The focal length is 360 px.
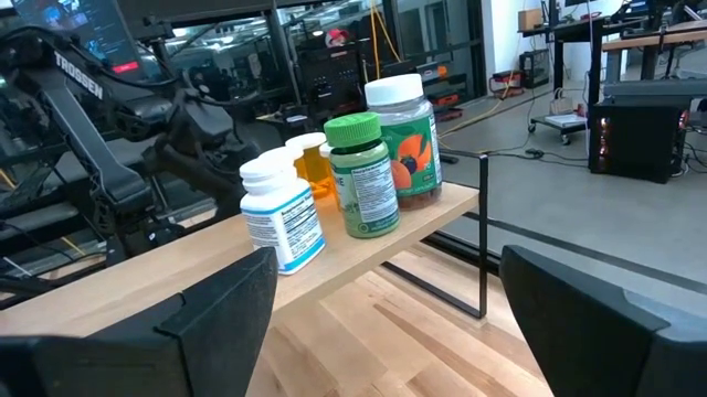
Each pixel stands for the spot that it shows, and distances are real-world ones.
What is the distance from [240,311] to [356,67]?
2.57 m

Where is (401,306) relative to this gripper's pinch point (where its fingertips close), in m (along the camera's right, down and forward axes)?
(0.038, 0.111, 0.323)

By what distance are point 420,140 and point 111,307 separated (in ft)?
0.94

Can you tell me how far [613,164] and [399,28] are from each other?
2.42 metres

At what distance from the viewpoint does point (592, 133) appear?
2545mm

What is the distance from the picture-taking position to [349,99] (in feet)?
8.20

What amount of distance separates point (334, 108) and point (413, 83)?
2.22 meters

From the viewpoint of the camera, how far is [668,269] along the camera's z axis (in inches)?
60.26

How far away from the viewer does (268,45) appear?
347.9 centimetres

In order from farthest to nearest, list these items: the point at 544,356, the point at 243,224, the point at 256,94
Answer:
the point at 256,94 → the point at 243,224 → the point at 544,356

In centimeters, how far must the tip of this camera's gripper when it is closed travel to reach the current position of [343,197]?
19.2

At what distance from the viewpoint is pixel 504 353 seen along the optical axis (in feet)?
1.12

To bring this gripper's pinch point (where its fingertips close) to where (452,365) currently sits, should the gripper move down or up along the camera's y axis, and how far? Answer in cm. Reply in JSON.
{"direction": "down", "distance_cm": 14.0}

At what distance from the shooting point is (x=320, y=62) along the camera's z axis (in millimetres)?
2329

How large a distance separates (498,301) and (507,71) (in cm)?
511.9

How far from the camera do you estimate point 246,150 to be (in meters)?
0.53

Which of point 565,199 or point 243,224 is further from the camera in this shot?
point 565,199

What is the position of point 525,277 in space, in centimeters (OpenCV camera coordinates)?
(4.2, 2.0, 9.3)

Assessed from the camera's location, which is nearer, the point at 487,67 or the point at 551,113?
the point at 551,113

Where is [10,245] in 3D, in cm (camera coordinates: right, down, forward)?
(-82.6, 11.0, 84.0)

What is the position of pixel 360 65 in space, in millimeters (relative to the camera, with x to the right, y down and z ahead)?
(-4, -923, 2489)

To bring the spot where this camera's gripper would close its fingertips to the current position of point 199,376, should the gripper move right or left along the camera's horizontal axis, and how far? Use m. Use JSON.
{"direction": "left", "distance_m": 0.040}

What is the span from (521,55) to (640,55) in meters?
2.11

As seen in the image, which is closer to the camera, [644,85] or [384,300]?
[384,300]

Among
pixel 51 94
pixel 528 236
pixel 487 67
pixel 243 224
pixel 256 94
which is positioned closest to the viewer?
pixel 243 224

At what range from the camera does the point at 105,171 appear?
1.934ft

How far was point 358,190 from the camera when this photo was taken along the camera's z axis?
0.29m
